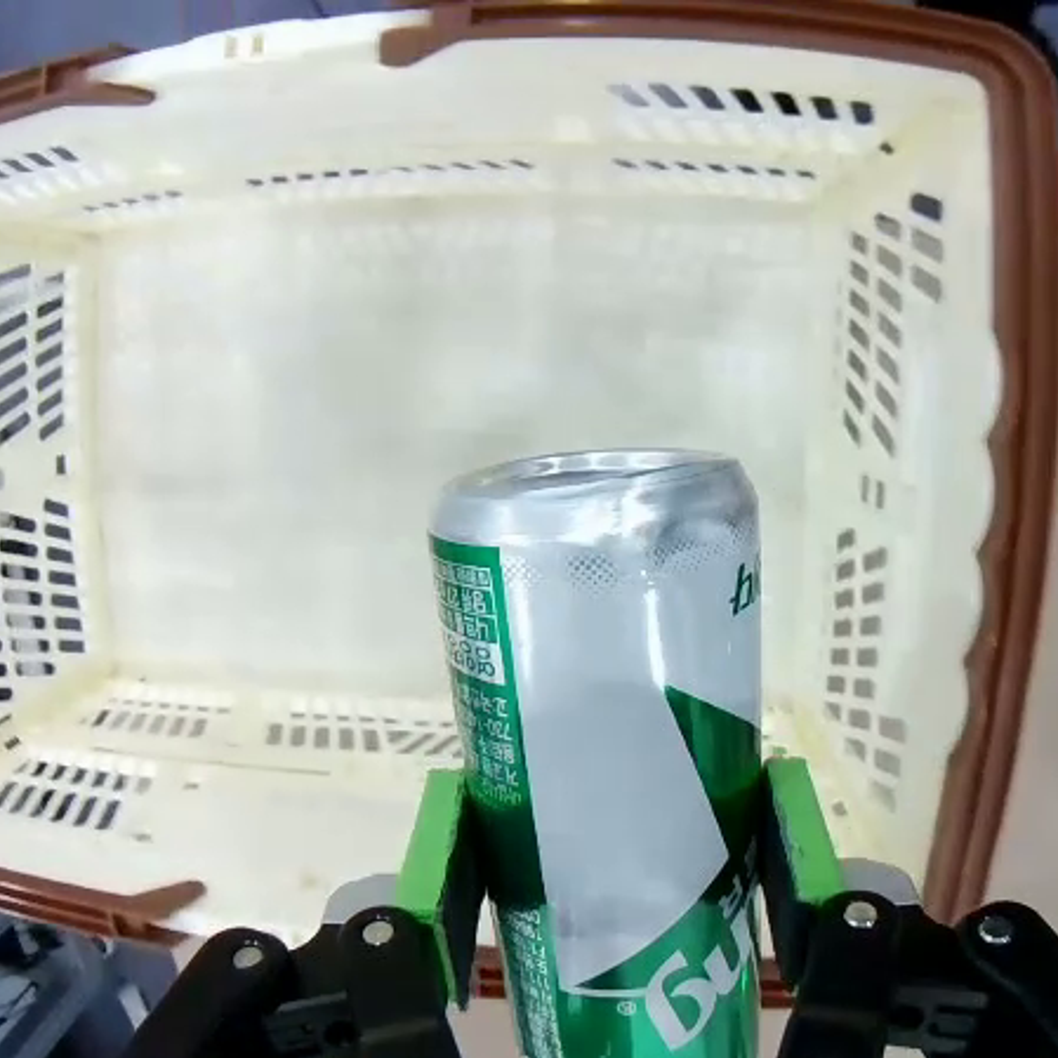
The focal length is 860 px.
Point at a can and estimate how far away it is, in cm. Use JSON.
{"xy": [599, 578], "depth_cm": 11.3}
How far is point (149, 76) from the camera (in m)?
0.166
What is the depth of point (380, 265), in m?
0.360
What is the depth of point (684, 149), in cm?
26.4
